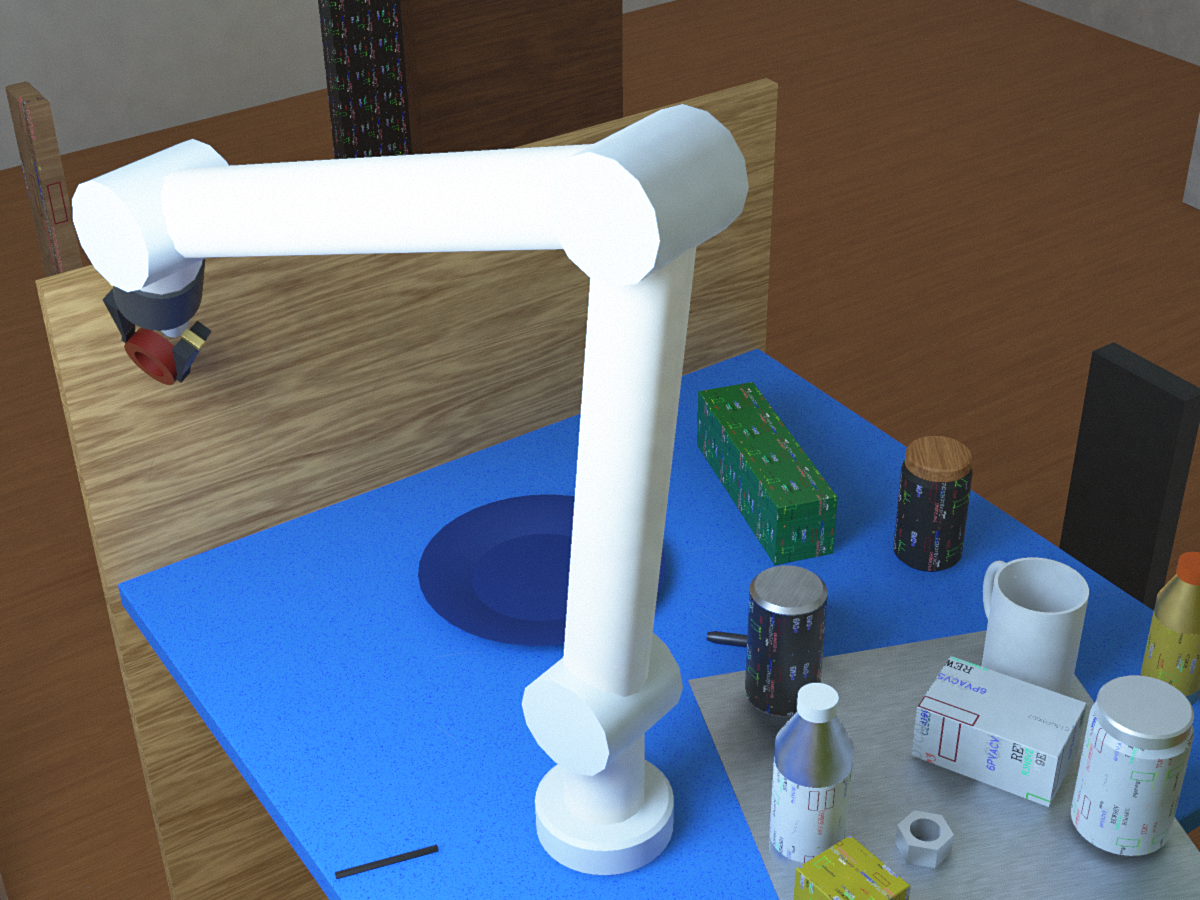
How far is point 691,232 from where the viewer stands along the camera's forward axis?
1028mm

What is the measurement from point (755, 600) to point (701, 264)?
57.9cm

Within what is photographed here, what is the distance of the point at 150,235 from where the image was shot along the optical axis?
3.959 ft

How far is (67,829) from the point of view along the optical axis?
2480 millimetres

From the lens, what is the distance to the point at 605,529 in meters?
1.17

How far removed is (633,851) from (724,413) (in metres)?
0.58

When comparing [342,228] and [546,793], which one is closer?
[342,228]

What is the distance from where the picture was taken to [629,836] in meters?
1.33

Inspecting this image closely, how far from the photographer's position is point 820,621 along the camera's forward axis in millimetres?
1445

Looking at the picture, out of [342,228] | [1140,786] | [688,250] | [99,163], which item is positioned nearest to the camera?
[688,250]

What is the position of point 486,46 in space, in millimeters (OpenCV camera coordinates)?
(-238, -848, 3593)

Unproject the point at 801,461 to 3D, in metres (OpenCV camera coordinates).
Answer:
(0.201, 0.011, 1.703)

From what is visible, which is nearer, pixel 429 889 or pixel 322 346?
pixel 429 889

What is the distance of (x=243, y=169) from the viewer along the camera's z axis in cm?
119.5

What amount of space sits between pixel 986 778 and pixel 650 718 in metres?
0.32

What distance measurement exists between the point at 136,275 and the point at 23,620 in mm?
1817

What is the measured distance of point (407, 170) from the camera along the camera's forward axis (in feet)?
3.65
